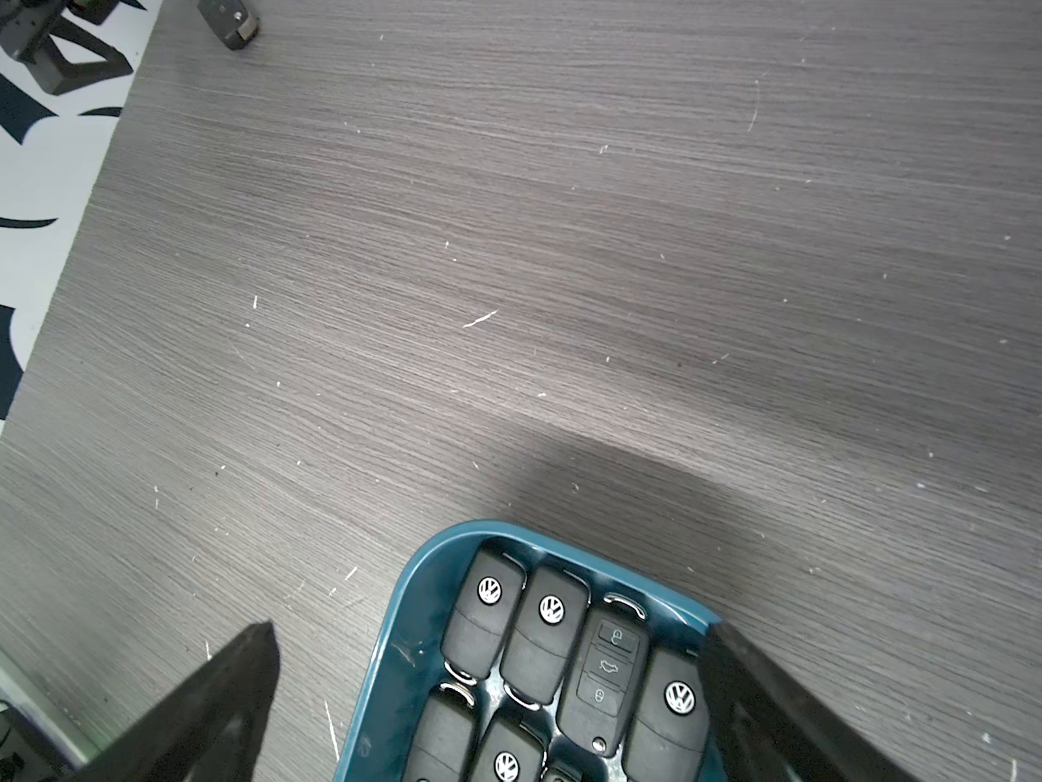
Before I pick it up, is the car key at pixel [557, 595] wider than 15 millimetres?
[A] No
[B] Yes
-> [B]
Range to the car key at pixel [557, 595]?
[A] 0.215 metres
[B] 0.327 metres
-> [A]
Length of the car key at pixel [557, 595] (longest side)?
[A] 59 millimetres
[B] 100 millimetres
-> [A]
